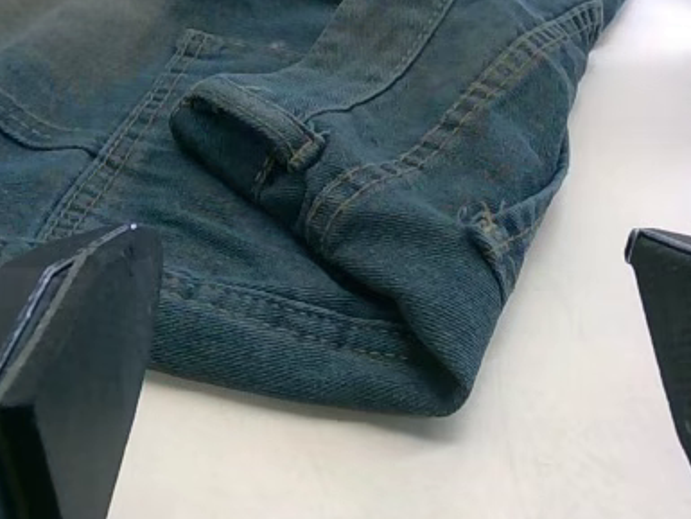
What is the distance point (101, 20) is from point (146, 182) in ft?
0.293

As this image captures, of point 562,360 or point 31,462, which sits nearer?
point 31,462

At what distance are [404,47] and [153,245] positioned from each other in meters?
0.203

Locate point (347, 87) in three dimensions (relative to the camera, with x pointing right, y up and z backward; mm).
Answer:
(0, 63, -259)

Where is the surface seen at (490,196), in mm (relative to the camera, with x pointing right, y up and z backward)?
(43, 19, -209)

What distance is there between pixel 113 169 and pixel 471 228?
12.2 centimetres

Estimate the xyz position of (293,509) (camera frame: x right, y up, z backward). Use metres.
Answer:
(-0.012, -0.058, -0.165)

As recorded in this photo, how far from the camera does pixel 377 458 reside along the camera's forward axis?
17.7 cm

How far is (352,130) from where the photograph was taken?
0.230 metres

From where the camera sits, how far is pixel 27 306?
0.221ft

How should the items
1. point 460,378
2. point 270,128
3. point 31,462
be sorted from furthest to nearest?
point 270,128
point 460,378
point 31,462

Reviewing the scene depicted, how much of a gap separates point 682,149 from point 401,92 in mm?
116

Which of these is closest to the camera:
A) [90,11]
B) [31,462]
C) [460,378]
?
[31,462]

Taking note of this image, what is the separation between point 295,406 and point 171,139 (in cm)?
11.6

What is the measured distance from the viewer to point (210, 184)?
0.236 metres

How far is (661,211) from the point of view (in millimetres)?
253

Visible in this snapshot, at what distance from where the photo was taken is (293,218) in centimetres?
22.1

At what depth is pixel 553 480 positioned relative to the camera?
0.176m

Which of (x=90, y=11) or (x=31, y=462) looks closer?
(x=31, y=462)

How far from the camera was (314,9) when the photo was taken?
33.6 cm

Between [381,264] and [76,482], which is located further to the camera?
[381,264]

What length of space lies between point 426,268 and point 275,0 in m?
0.196

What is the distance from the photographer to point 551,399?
193mm
